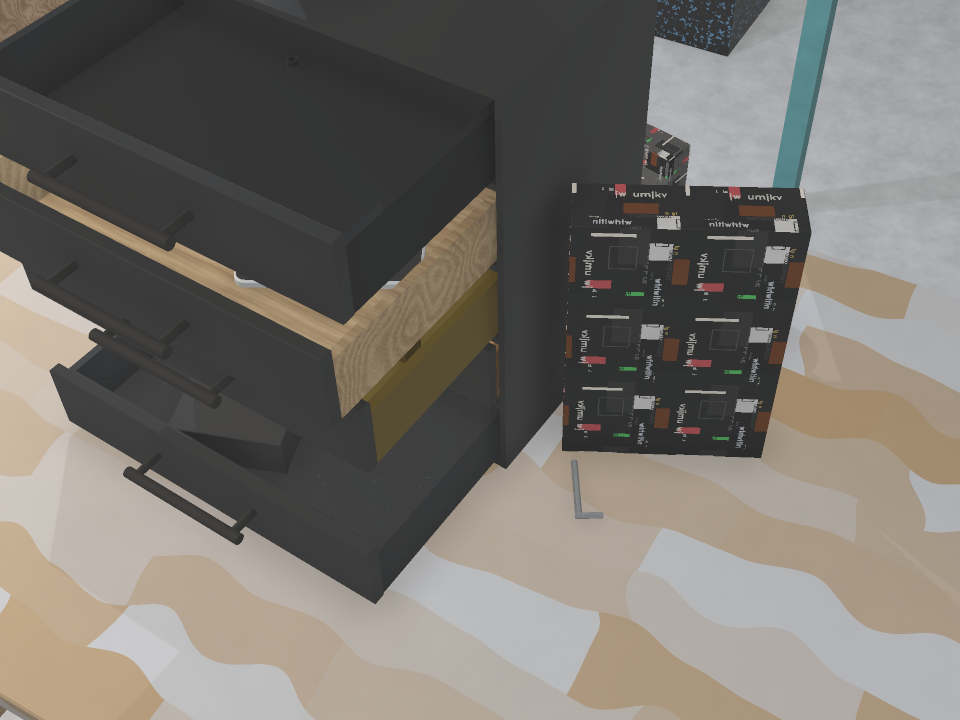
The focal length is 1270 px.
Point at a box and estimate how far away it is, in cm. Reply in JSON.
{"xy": [678, 315], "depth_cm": 107.3}
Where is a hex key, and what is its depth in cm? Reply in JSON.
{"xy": [578, 496], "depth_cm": 117.3}
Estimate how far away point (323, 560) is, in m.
1.101
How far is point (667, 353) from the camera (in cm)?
110.8
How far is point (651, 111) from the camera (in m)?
3.125
